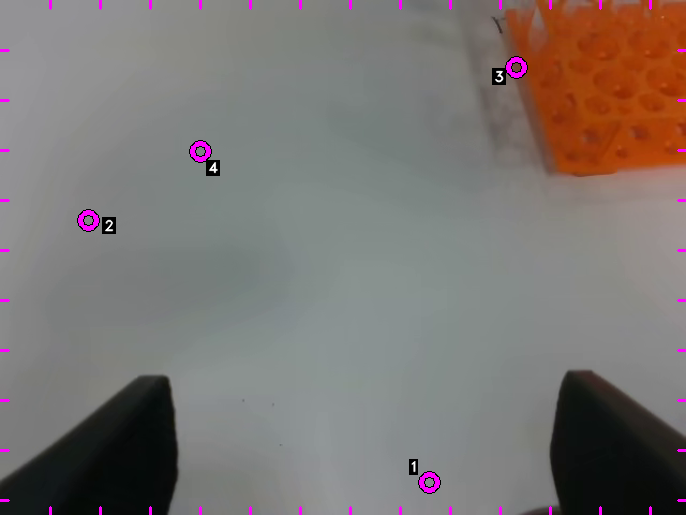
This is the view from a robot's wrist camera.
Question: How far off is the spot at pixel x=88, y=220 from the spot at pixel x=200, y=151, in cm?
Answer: 8.9 cm

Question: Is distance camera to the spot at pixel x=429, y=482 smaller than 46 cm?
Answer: yes

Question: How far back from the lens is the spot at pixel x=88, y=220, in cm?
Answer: 43.1 cm

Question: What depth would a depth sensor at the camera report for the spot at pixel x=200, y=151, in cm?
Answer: 46.3 cm

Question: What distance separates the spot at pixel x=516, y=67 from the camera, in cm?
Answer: 51.2 cm

